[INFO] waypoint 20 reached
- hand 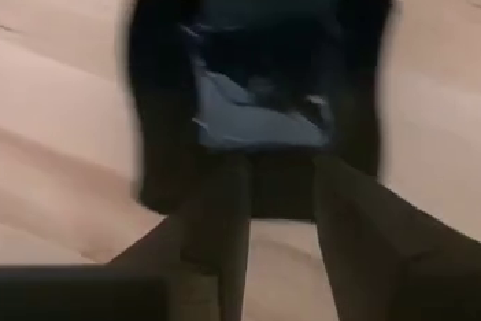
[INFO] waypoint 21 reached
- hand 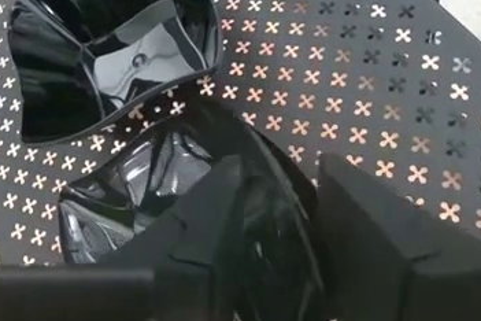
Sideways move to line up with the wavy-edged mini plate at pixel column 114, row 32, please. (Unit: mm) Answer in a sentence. Relative to the jaws, the side-to-side position of the wavy-edged mini plate at pixel column 114, row 32 is 74 mm to the left.
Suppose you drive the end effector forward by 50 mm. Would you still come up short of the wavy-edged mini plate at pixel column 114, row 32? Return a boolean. True
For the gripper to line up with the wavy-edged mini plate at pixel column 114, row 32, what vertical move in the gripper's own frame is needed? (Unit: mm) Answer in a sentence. According to the wrist camera, the wavy-edged mini plate at pixel column 114, row 32 sits relative to the claw's center line at 7 mm up.
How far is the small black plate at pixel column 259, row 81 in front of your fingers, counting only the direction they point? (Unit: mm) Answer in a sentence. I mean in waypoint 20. The approach-axis offset between the TCP and the small black plate at pixel column 259, row 81 is 72 mm.
